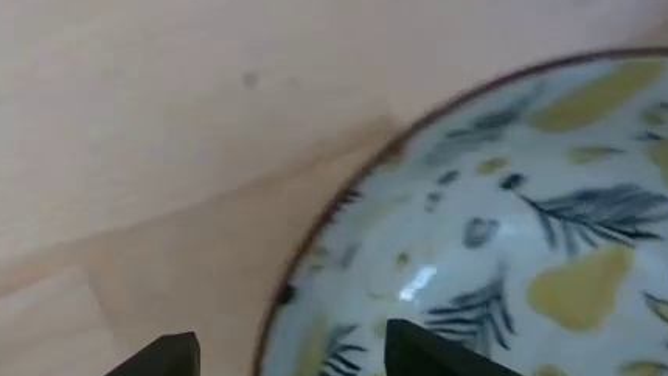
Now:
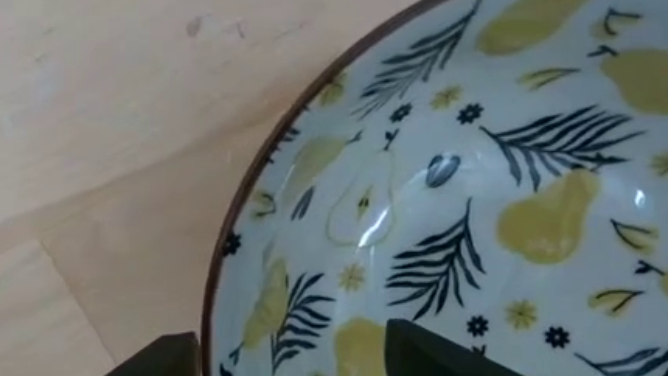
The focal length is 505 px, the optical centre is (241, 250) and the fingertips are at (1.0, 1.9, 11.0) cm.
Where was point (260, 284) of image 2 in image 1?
[304, 333]
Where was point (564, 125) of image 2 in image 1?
[604, 200]
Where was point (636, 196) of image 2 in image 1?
out of view
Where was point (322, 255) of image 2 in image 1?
[359, 307]
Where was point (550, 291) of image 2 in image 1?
[580, 358]
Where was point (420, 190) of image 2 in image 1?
[457, 250]
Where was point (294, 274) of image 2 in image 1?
[332, 324]
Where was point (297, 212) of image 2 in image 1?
[341, 265]
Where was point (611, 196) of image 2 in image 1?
[646, 270]
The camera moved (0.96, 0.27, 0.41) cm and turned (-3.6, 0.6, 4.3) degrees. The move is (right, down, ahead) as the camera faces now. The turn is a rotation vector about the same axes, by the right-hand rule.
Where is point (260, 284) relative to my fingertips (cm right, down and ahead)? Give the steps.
Same point in image 1: (304, 333)
Lens distortion: small
With the camera's turn undone = (304, 333) rotated by (3.6, -0.6, -4.3) degrees = (303, 296)
Disparity in x = 303 - 260 = 43 px
Pixels from centre = 303 - 241 = 62 px
Depth = (focal length * move right - pixels from centre * move ahead) / disparity = (505 * 0.96 - 62 * 0.41) / 43 = (484.8 - 25.42) / 43 = 459.38 / 43 = 10.7 cm
Right of the camera = (x - centre x) * depth / focal length = (260 - 241) * 10.7 / 505 = 0.4 cm
Down from the camera = (y - centre y) * depth / focal length = (284 - 250) * 10.7 / 505 = 0.7 cm
Offset = (right, down, depth) - fingertips = (0.4, 0.7, 10.7) - (1.0, 1.9, 11.0) = (-0.6, -1.2, -0.3) cm
Is that point where the fingertips would close? maybe
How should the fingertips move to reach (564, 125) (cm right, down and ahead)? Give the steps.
Same point in image 1: (604, 200)
Lens distortion: small
With the camera's turn undone = (604, 200) rotated by (3.6, -0.6, -4.3) degrees = (594, 141)
Disparity in x = 594 - 564 = 30 px
Pixels from centre = 594 - 241 = 353 px
Depth = (focal length * move right - pixels from centre * move ahead) / disparity = (505 * 0.96 - 353 * 0.41) / 30 = (484.8 - 144.73) / 30 = 340.07 / 30 = 11.3 cm
Right of the camera = (x - centre x) * depth / focal length = (564 - 241) * 11.3 / 505 = 7.2 cm
Down from the camera = (y - centre y) * depth / focal length = (125 - 250) * 11.3 / 505 = -2.8 cm
Offset = (right, down, depth) - fingertips = (7.2, -2.8, 11.3) - (1.0, 1.9, 11.0) = (6.2, -4.7, 0.3) cm
Is that point where the fingertips would close? no
